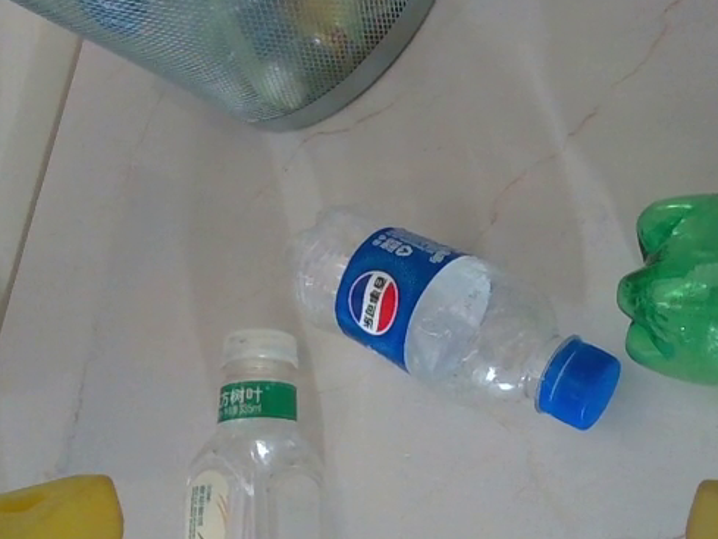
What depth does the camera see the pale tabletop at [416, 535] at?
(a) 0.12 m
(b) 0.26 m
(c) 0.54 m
b
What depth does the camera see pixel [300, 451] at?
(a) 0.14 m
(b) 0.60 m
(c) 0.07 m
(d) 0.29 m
d
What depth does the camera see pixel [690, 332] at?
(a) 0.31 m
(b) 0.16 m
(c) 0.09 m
b
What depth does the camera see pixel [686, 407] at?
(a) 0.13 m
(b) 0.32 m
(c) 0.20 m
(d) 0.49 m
c
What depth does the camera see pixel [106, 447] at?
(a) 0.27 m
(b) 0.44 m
b
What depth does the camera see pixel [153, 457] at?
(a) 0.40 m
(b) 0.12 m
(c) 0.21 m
a
